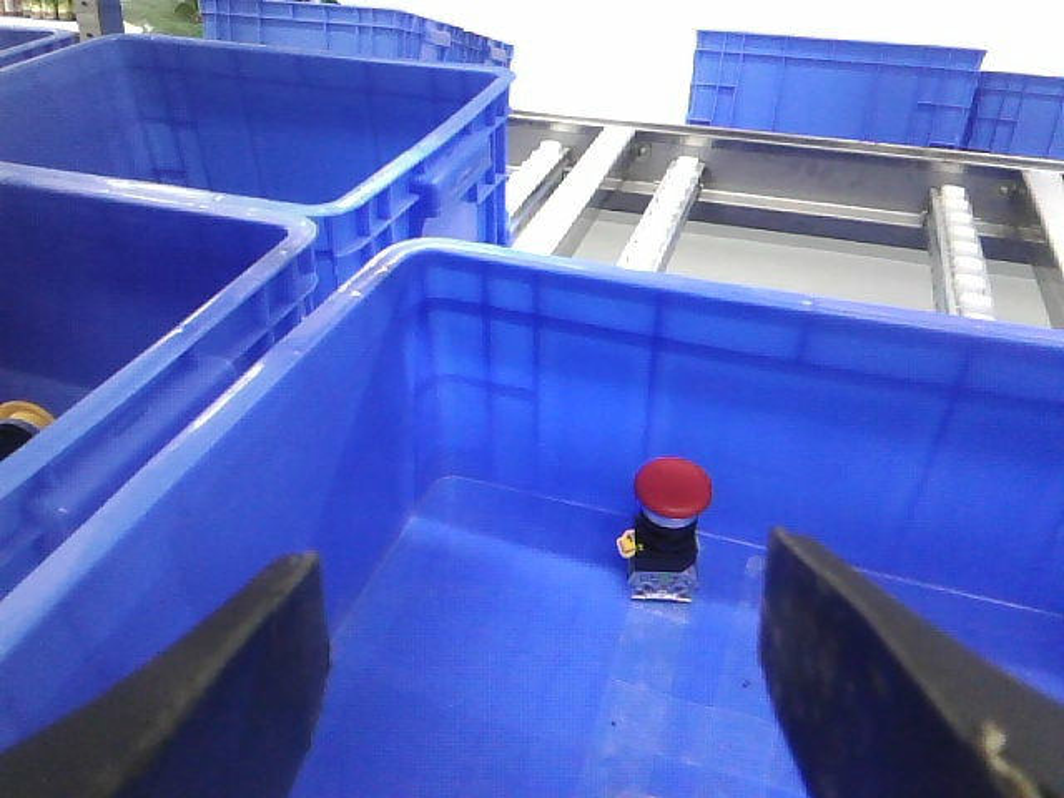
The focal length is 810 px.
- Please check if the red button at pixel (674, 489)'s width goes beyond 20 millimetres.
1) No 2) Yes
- 2)
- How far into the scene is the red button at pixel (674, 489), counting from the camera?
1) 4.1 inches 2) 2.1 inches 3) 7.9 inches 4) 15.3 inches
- 4)
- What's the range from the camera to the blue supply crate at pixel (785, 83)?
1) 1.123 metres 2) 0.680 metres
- 1)
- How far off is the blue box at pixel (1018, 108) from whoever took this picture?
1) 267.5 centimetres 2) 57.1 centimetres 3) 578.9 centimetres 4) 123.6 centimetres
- 4)
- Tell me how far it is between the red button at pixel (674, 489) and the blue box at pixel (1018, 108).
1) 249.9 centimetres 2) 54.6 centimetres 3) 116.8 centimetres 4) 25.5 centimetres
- 3)
